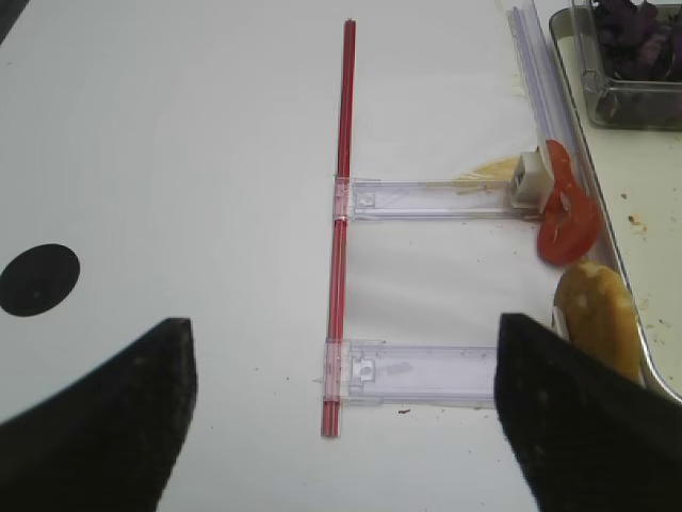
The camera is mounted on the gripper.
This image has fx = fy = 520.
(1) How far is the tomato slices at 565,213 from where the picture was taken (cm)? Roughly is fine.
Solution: around 37 centimeters
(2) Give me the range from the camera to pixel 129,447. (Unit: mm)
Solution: around 88 millimeters
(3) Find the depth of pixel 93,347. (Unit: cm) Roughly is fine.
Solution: around 36 centimeters
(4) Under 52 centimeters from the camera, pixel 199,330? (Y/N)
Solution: Y
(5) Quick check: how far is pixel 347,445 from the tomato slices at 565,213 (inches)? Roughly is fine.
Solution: around 8 inches
